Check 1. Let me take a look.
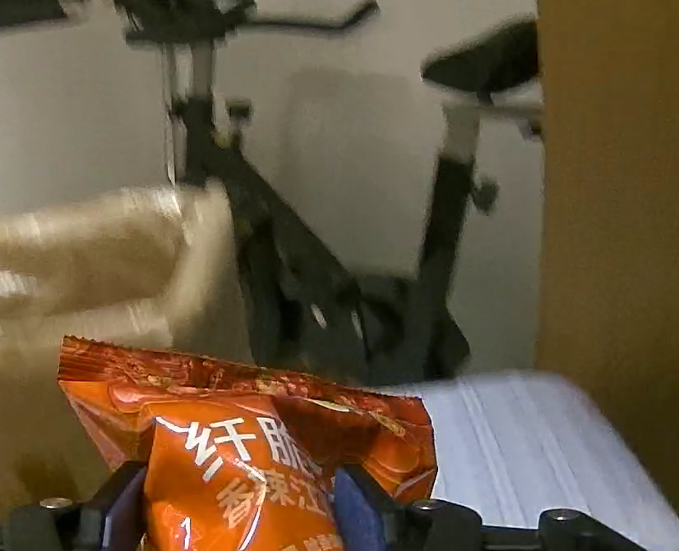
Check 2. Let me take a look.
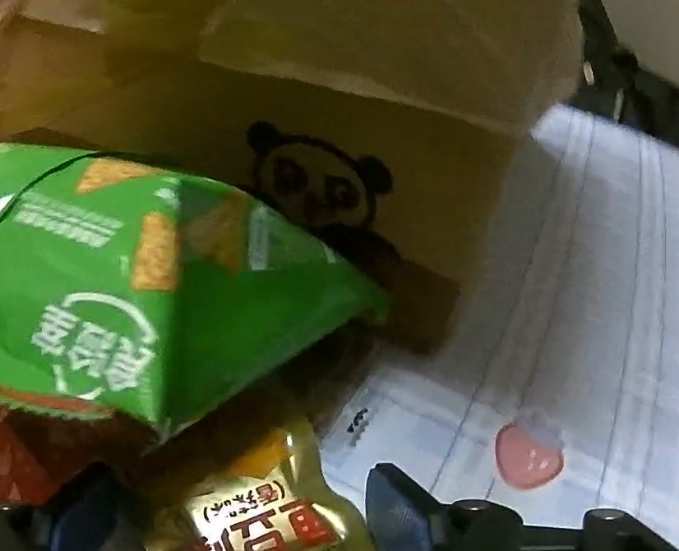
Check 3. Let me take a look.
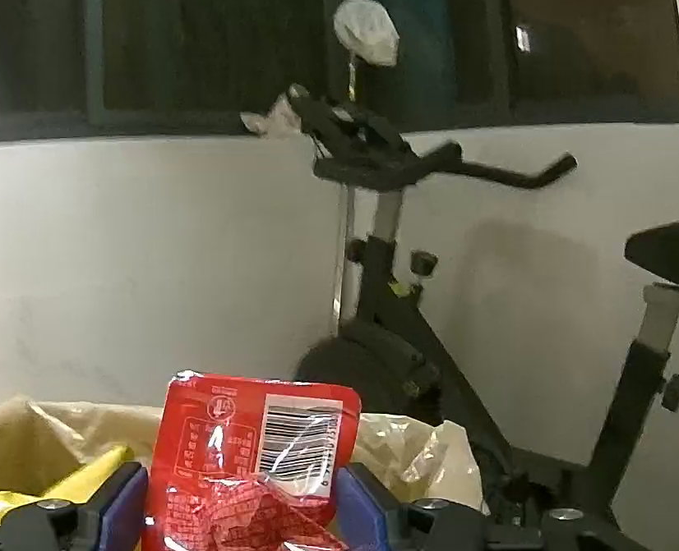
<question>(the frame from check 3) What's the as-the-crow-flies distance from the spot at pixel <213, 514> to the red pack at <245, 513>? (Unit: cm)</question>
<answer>distance from the spot at pixel <213, 514> to the red pack at <245, 513> is roughly 0.7 cm</answer>
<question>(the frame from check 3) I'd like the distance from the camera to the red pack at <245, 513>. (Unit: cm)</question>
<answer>The distance from the camera to the red pack at <245, 513> is 12.9 cm.</answer>
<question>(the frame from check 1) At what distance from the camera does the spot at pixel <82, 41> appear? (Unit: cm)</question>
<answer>From the lens, the spot at pixel <82, 41> is about 137.8 cm away.</answer>
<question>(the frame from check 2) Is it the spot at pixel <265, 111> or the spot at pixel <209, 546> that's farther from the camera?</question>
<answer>Comparing how far the spot at pixel <265, 111> and the spot at pixel <209, 546> are from the camera, the farther is the spot at pixel <265, 111>.</answer>
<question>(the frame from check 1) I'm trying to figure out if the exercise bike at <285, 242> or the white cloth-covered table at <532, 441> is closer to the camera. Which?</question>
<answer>Looking at the exercise bike at <285, 242> and the white cloth-covered table at <532, 441>, what sits nearer the lens is the white cloth-covered table.</answer>
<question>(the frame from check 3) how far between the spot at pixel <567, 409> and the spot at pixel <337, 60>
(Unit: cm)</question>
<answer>The actual distance between the spot at pixel <567, 409> and the spot at pixel <337, 60> is close to 112.1 cm.</answer>
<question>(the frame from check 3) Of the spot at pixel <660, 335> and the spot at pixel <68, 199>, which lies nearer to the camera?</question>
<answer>In the comparison between the spot at pixel <660, 335> and the spot at pixel <68, 199>, the closer to the camera is the spot at pixel <660, 335>.</answer>
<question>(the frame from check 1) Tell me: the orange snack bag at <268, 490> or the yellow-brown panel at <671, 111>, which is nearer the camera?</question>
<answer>When the orange snack bag at <268, 490> and the yellow-brown panel at <671, 111> are compared by distance to the camera, the closer is the orange snack bag.</answer>
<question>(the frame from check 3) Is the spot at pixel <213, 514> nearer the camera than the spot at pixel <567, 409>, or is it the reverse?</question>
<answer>In the comparison between the spot at pixel <213, 514> and the spot at pixel <567, 409>, the closer to the camera is the spot at pixel <213, 514>.</answer>
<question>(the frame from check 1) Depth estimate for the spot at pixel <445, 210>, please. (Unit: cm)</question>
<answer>The spot at pixel <445, 210> sits 101.3 cm from the camera.</answer>
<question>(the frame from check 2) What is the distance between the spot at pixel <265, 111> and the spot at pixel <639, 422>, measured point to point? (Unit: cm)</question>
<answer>Between the spot at pixel <265, 111> and the spot at pixel <639, 422>, the distance is 16.9 cm.</answer>
